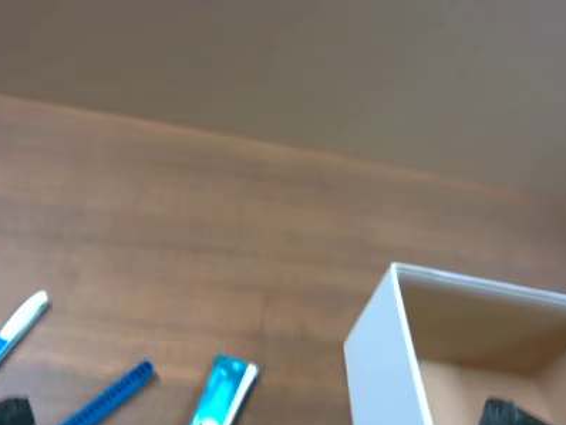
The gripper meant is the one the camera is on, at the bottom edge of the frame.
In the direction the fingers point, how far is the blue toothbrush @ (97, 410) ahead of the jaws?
158 millimetres
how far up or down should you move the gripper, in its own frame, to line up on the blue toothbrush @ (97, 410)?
down 153 millimetres
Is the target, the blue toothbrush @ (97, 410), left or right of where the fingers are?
left
